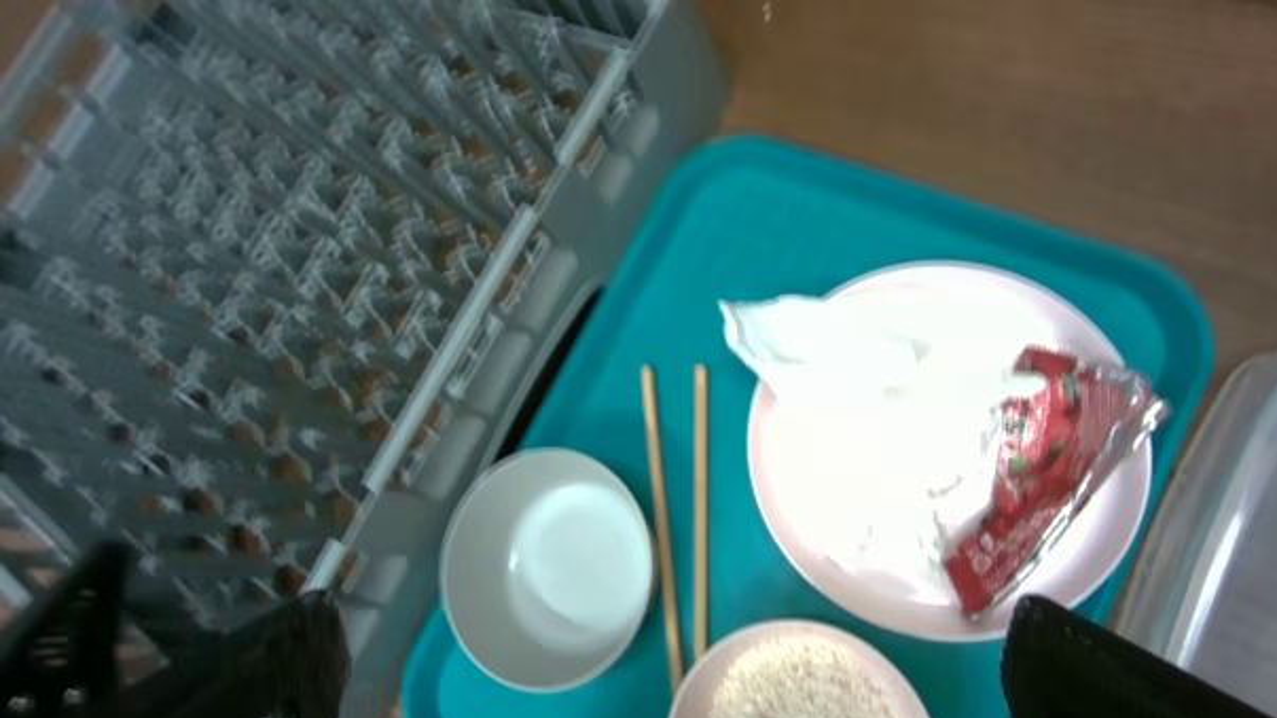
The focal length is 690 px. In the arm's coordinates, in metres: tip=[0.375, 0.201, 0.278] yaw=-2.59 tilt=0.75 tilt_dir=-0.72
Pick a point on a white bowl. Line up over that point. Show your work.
White bowl: pixel (547, 551)
Going straight down, the gripper lands at: (816, 592)
Offset right in the image: about -0.155 m
Offset up in the image: about 0.020 m
Image right, in the arm's axes = (cos(yaw), sin(yaw)) = (cos(-2.59), sin(-2.59)) = (-0.852, -0.524)
Image up, in the arm's axes = (-sin(yaw), cos(yaw)) = (0.524, -0.852)
Move = offset right * image right + offset up * image up = -0.155 * (-0.852, -0.524) + 0.020 * (0.524, -0.852) = (0.143, 0.064) m
New position = tip + move = (0.375, 0.201) + (0.143, 0.064) = (0.518, 0.265) m
Length of the move = sqrt(0.143^2 + 0.064^2) = 0.157 m
Lined up before the move (within 0.02 m)? 0.157 >= 0.02, so no
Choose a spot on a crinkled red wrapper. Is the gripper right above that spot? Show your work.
Crinkled red wrapper: pixel (1066, 445)
Going straight down, the gripper lands at: (816, 592)
Offset right in the image: about 0.115 m
Offset up in the image: about 0.064 m
Image right, in the arm's axes = (cos(yaw), sin(yaw)) = (cos(-2.59), sin(-2.59)) = (-0.852, -0.524)
Image up, in the arm's axes = (-sin(yaw), cos(yaw)) = (0.524, -0.852)
Move = offset right * image right + offset up * image up = 0.115 * (-0.852, -0.524) + 0.064 * (0.524, -0.852) = (-0.064, -0.115) m
New position = tip + move = (0.375, 0.201) + (-0.064, -0.115) = (0.311, 0.086) m
Length of the move = sqrt((-0.064)^2 + (-0.115)^2) = 0.132 m
Lined up (within 0.02 m)? 0.132 >= 0.02, so no
